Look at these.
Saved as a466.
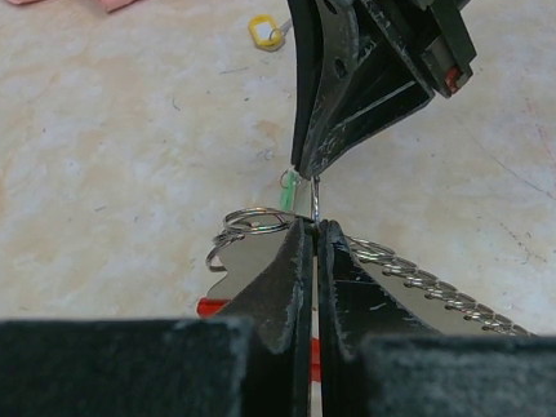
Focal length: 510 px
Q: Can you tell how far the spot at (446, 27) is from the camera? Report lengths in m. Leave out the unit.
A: 0.194
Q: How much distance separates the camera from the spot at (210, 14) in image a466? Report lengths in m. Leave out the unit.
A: 0.467
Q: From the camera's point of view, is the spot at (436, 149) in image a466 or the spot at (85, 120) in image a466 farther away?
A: spot at (85, 120) in image a466
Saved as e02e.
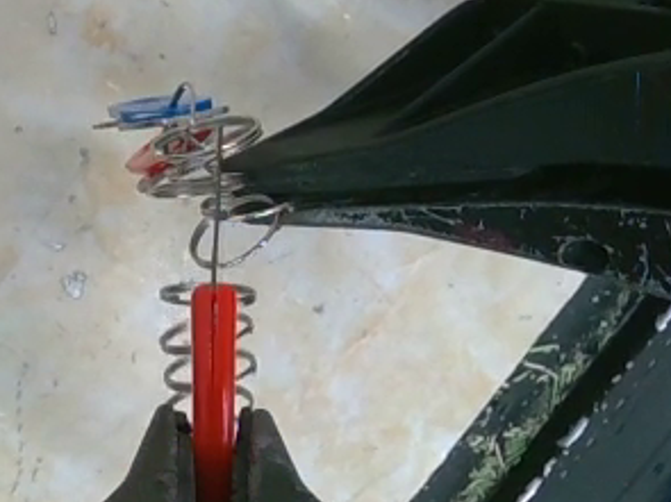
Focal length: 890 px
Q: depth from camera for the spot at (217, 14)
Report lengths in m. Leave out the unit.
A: 0.297
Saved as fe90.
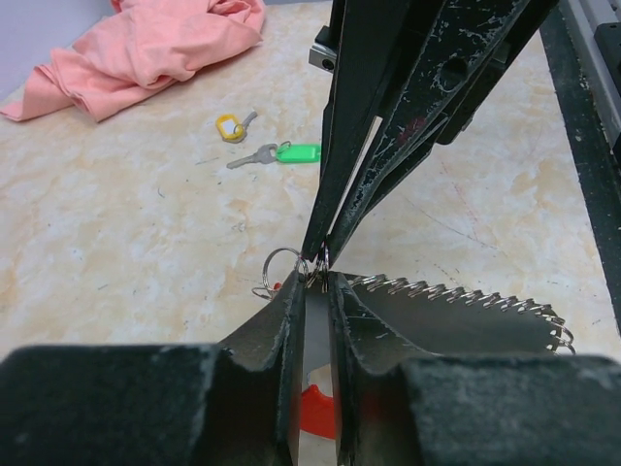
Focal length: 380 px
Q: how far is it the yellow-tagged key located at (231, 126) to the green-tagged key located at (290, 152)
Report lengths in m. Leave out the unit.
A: 0.087
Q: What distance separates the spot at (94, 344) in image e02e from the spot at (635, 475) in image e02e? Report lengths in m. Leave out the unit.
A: 0.242
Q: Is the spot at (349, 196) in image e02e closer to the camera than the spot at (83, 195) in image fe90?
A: yep
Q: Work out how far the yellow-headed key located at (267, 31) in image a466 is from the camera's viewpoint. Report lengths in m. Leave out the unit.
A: 0.429
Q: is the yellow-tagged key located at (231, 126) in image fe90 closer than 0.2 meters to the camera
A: nope
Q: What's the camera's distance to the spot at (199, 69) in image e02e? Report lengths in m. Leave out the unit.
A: 0.298
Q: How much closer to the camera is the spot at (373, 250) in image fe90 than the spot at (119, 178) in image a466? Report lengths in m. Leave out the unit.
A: 0.079
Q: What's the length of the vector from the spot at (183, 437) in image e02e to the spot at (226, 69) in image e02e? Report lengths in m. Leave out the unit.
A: 0.198
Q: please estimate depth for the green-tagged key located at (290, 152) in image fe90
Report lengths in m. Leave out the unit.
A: 0.362
